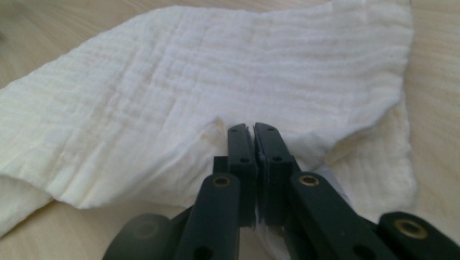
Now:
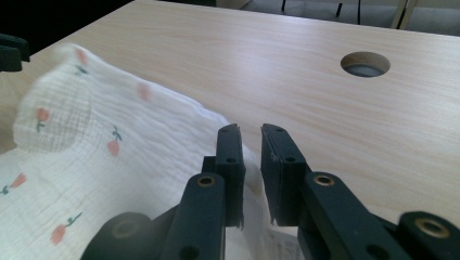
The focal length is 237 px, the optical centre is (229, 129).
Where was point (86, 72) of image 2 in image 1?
out of view
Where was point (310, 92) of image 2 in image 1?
out of view
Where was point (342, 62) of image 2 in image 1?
out of view
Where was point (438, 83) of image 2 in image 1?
out of view
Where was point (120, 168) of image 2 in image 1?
[174, 11]
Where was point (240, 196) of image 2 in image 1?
on the gripper
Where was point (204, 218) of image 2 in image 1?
on the gripper
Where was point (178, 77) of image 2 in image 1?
out of view
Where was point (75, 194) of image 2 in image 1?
[125, 38]
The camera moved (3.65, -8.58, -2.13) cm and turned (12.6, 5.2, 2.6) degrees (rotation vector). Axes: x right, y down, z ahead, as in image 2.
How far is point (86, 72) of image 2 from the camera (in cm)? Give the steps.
Match in image 1: out of view, so can't triangulate
Depth by eye ≈ 23.8 cm
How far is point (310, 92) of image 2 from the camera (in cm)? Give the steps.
Match in image 1: out of view, so can't triangulate
Depth by eye ≈ 24.9 cm
